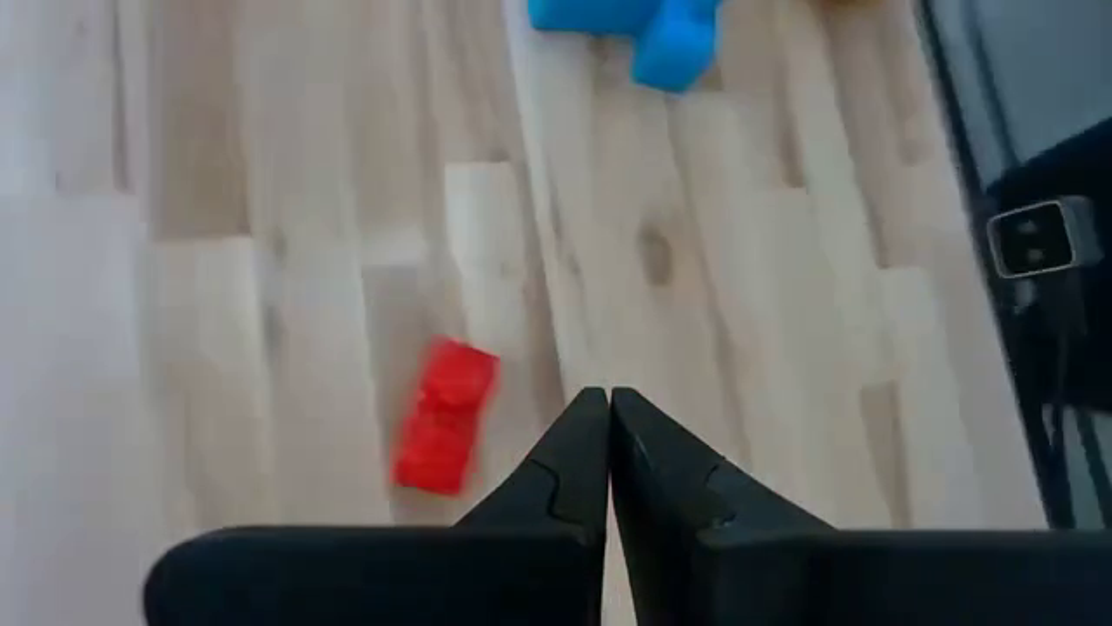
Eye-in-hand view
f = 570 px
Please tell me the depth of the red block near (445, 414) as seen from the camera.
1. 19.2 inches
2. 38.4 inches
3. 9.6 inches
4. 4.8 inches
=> 3. 9.6 inches
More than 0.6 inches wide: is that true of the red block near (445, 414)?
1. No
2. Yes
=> 2. Yes
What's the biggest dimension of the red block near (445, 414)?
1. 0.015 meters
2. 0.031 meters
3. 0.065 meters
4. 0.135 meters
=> 3. 0.065 meters
